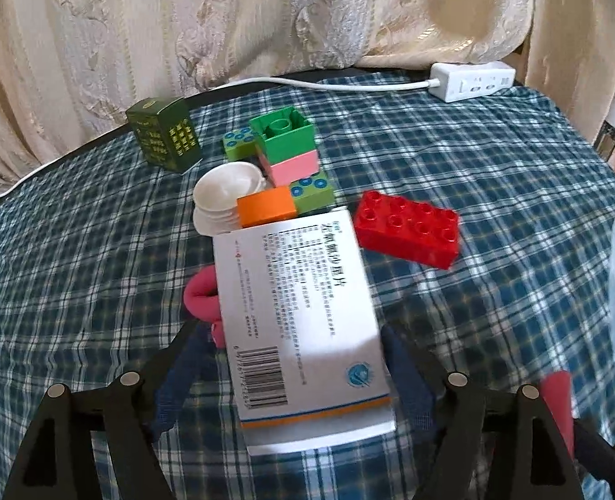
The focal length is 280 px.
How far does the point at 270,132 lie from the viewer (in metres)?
0.16

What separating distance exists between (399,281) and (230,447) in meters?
0.13

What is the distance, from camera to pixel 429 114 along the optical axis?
0.26 m

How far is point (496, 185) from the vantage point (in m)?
0.19

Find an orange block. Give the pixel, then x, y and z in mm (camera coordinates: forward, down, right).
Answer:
[266,207], at (152, -23, -22)

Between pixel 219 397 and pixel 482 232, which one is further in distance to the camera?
pixel 482 232

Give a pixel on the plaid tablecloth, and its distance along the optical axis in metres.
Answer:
[496, 157], 0.210 metres

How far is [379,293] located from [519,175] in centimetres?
18.6

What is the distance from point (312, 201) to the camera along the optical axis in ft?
0.60

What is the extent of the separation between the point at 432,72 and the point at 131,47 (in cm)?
38.5

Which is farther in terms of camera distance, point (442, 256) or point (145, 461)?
point (442, 256)

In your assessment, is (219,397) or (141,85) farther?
(141,85)

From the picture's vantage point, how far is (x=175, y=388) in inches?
2.84

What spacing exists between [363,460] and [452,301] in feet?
0.32

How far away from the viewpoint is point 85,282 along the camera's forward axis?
17.0cm

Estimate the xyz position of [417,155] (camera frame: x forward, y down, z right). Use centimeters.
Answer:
(21.4, -7.9, 9.4)

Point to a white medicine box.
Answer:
(298, 325)

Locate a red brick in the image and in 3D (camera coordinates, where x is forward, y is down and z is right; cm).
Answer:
(409, 227), at (15.2, -1.2, 5.9)

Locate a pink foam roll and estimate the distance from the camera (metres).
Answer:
(203,298), 0.139 metres

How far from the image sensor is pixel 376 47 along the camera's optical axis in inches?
11.30

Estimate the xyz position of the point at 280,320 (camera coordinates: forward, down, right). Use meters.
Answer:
(0.104, 0.027, -0.010)

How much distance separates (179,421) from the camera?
0.376ft
